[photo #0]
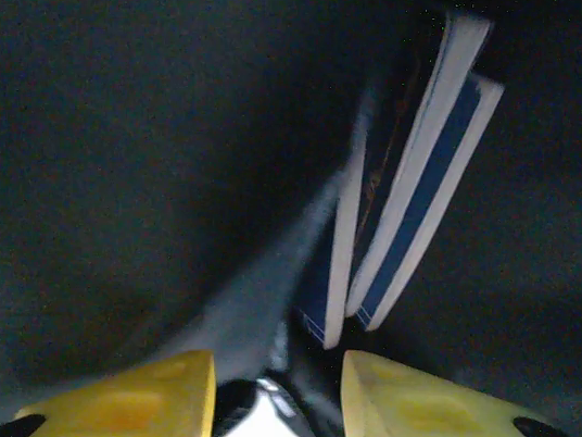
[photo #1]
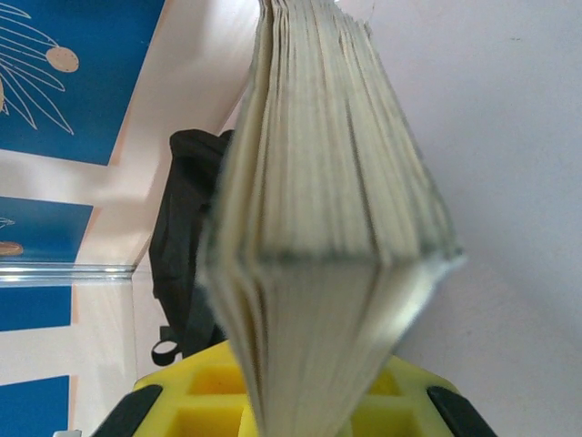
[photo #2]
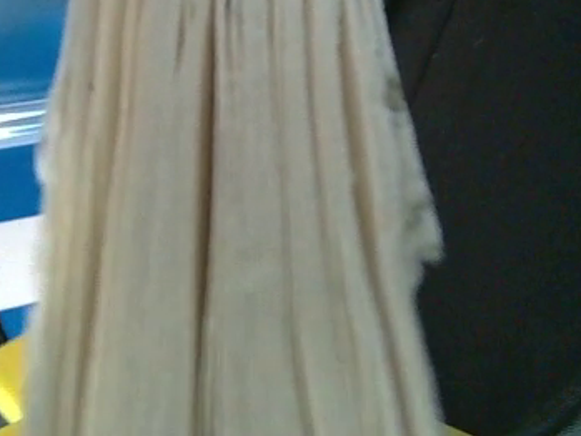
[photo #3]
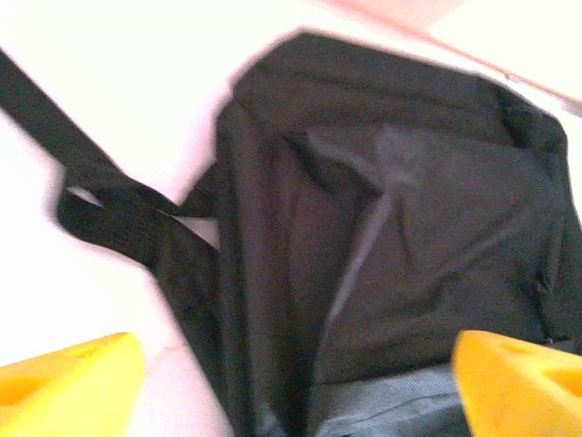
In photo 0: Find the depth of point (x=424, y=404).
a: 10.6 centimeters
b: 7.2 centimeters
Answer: b
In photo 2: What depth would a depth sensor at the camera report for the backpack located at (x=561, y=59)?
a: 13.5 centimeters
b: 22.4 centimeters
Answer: b
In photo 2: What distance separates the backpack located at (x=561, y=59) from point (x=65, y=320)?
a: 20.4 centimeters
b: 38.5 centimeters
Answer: a
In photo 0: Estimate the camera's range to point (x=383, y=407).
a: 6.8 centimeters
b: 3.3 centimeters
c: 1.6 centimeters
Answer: a
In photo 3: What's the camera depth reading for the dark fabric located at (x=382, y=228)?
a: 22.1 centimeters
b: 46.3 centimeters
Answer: a
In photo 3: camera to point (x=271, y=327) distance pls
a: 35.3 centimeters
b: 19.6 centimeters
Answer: b
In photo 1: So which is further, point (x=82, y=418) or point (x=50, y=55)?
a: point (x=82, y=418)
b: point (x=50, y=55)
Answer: a
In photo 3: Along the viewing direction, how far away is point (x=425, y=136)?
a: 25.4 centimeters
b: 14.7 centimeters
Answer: a
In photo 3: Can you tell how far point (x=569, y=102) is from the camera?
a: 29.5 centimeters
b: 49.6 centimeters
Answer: b
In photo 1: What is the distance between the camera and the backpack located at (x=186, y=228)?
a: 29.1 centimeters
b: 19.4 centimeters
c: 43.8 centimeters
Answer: c
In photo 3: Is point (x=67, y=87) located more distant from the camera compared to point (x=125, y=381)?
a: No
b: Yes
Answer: b
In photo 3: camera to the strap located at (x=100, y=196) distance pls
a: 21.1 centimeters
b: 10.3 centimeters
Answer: a
